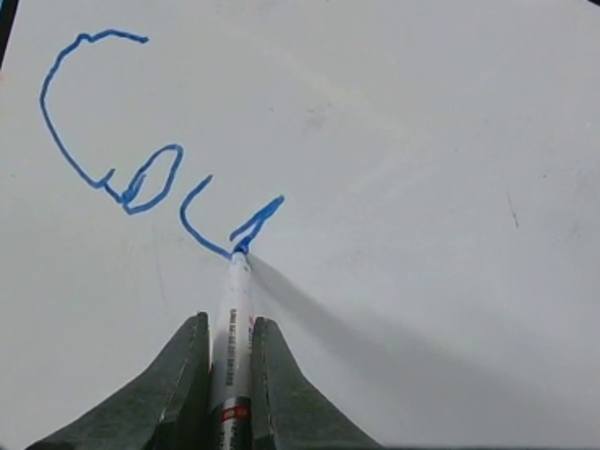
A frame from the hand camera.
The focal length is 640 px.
For this image, determine the depth of the spot at x=480, y=95. Measure in centimeters. -> 17.1
Find the distance between the spot at x=28, y=112 and the camera. Measure in centimeters. -> 21.1
The spot at x=407, y=372 — depth in centimeters? -> 19.4
